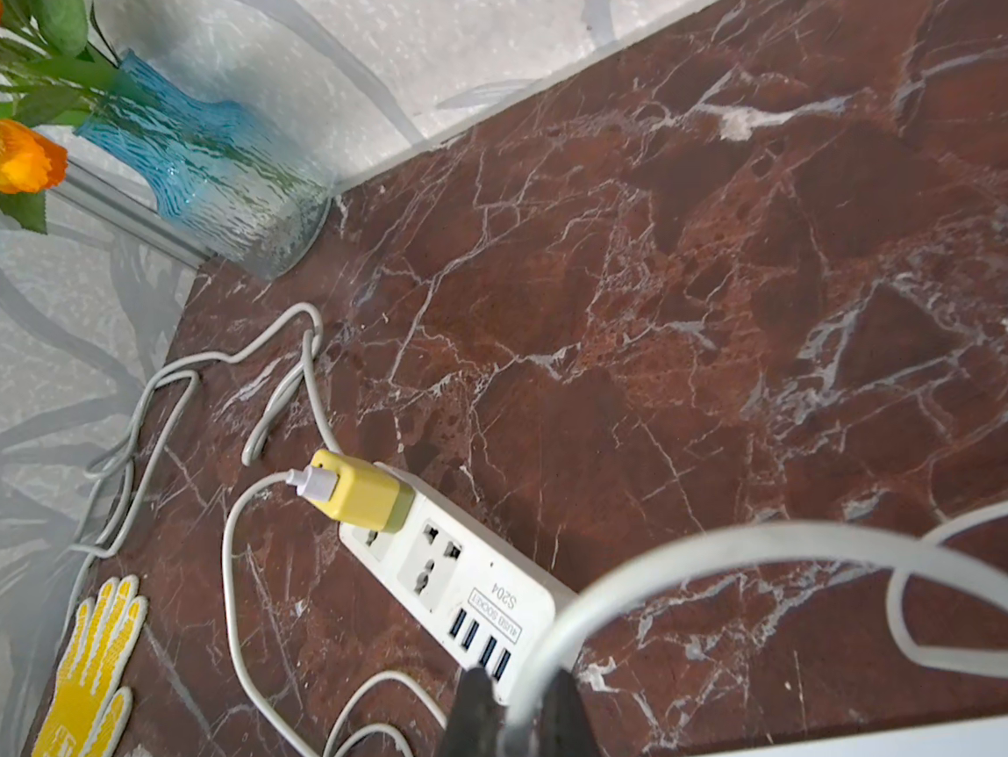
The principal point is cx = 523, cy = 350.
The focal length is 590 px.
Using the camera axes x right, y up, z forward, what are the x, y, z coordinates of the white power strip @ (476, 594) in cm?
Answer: -1.7, -10.6, 28.1
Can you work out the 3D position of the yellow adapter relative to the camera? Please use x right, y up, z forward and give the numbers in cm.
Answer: -8.3, -6.2, 29.8
